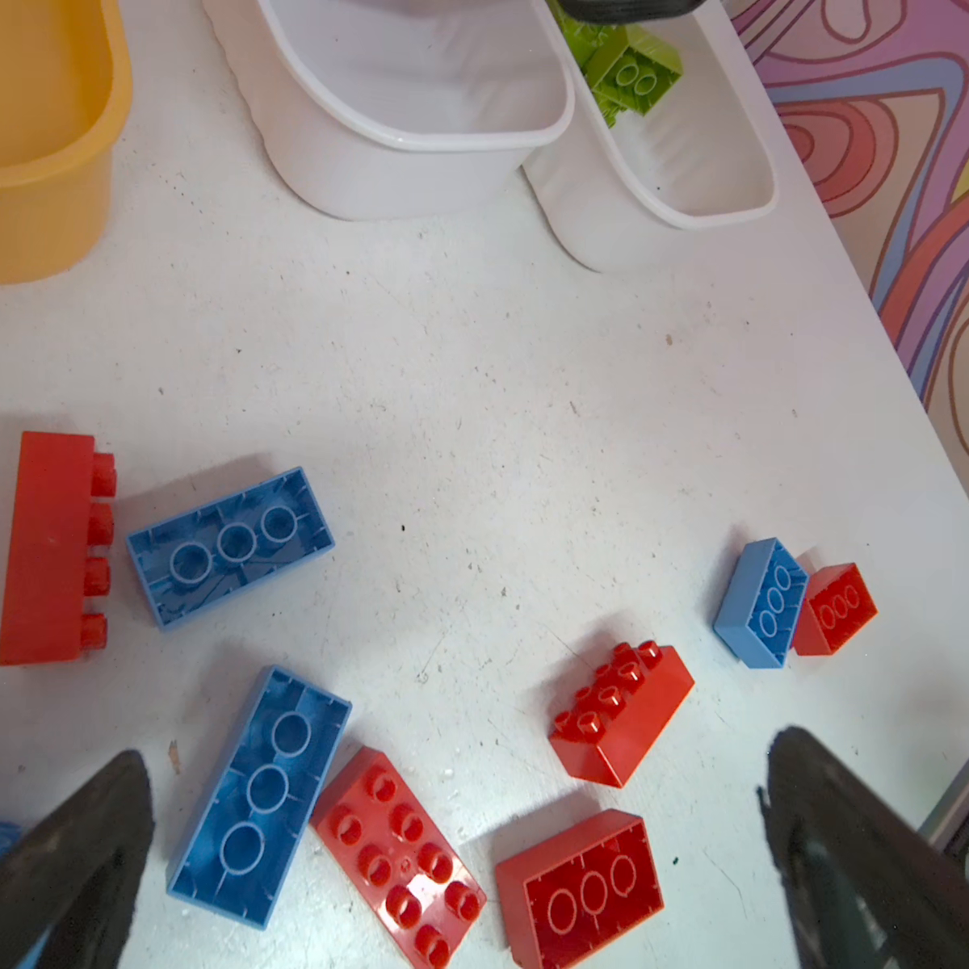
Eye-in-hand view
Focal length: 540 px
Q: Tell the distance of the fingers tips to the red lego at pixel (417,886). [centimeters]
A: 12.2
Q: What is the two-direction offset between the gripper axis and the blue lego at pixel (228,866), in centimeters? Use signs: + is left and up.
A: [+5.5, -8.3]
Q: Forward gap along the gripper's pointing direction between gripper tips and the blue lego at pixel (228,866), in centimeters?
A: 3.6
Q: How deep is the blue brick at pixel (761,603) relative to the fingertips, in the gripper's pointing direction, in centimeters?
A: 17.6
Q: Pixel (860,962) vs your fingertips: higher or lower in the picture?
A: lower
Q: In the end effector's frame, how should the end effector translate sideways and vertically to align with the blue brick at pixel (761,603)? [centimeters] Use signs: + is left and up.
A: [-19.5, -10.6]
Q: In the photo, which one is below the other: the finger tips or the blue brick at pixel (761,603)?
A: the finger tips
